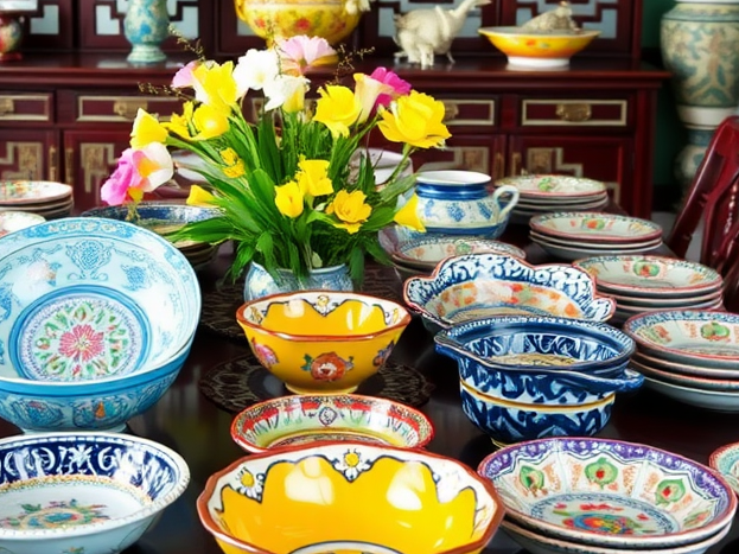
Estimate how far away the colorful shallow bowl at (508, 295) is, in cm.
165.5
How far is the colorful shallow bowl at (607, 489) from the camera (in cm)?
110.9
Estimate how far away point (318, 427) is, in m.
1.212
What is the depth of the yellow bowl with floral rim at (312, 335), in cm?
136.8
